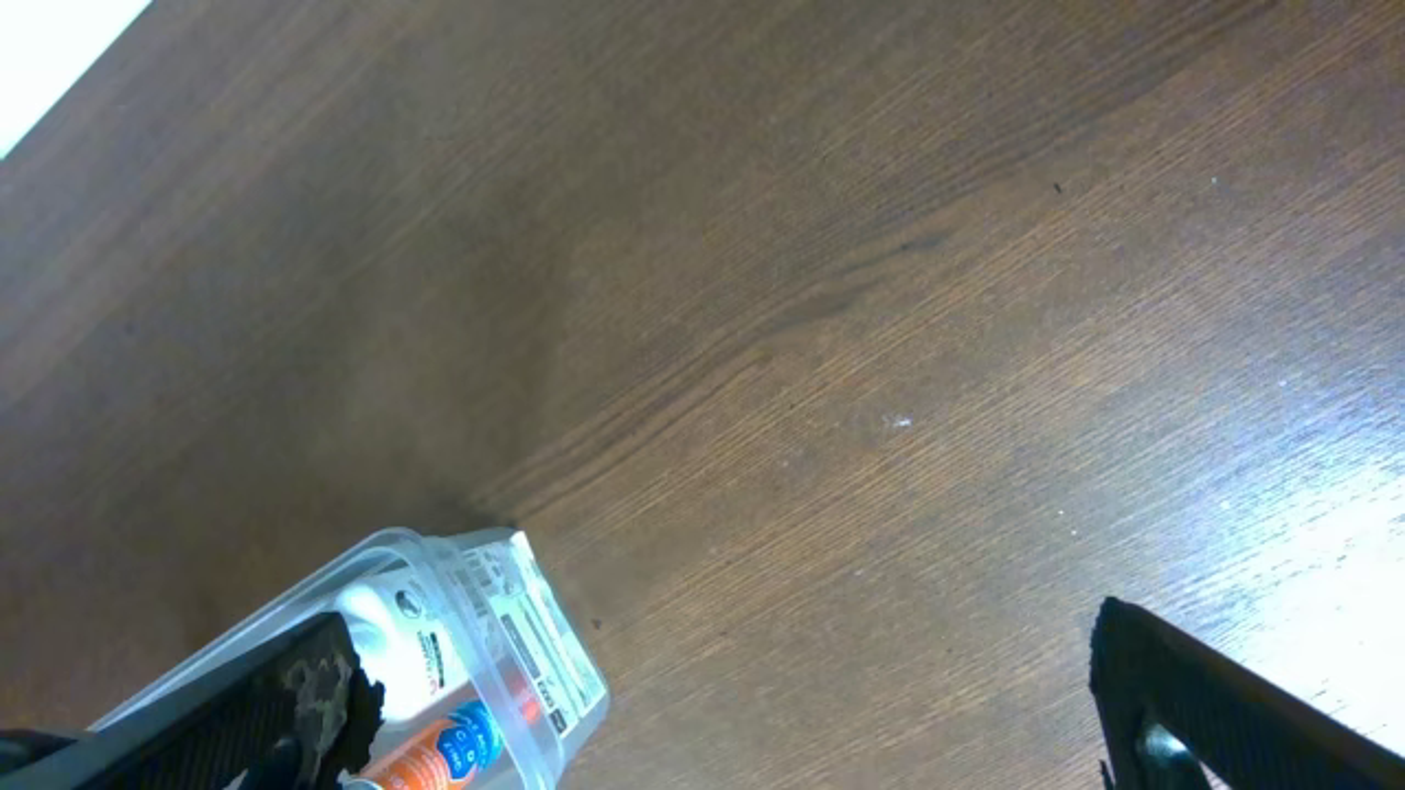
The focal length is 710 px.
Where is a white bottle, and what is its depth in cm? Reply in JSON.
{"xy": [402, 639], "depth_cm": 28.8}
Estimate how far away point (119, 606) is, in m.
0.450
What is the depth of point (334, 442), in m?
0.412
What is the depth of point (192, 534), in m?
0.437
